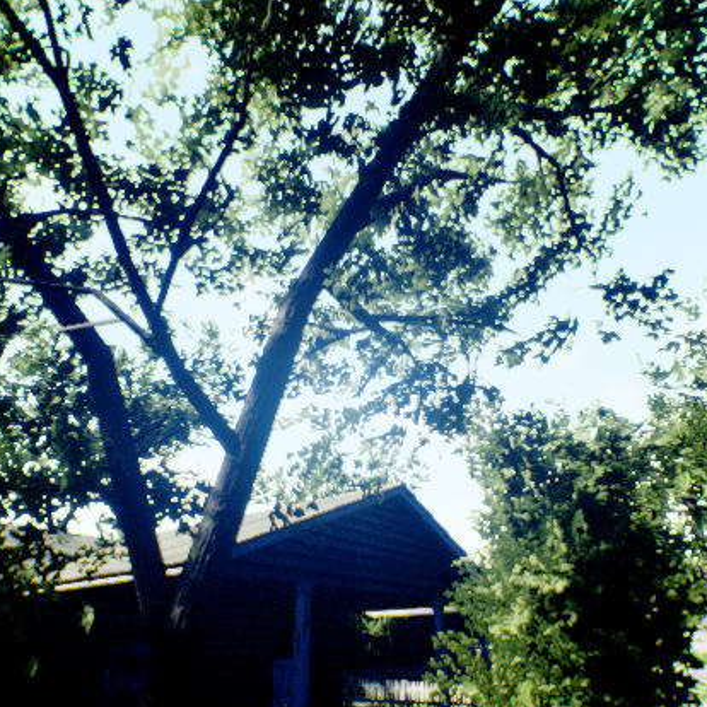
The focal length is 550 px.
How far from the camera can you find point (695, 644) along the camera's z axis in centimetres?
6050

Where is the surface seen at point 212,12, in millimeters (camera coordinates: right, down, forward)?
(-741, -1768, 3026)

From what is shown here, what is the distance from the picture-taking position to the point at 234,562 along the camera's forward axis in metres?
8.23

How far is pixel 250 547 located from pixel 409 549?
5.59m

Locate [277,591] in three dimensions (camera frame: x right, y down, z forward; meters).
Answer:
(-1.54, 4.83, 10.65)

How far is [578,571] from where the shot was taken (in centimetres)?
566

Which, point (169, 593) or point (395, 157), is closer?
point (169, 593)

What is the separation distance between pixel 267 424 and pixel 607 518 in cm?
519

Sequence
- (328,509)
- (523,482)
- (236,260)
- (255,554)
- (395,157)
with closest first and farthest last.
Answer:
(395,157), (236,260), (523,482), (255,554), (328,509)

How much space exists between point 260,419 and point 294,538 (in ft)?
24.3

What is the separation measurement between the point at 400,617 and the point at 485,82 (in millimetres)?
25242

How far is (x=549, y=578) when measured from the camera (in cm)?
587

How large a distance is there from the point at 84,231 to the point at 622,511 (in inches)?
253

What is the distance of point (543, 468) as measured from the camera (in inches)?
274

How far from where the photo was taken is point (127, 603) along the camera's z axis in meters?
11.7

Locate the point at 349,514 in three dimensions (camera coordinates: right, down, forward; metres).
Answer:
(-0.09, 3.35, 10.97)

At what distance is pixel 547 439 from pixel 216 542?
5.95 meters

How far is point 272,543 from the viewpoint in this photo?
899cm

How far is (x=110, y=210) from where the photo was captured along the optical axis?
213 centimetres

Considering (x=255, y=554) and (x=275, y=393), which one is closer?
(x=275, y=393)

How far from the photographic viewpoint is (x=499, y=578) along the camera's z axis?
691 centimetres

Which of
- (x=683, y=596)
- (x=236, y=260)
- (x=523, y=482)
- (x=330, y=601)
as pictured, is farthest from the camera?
(x=330, y=601)
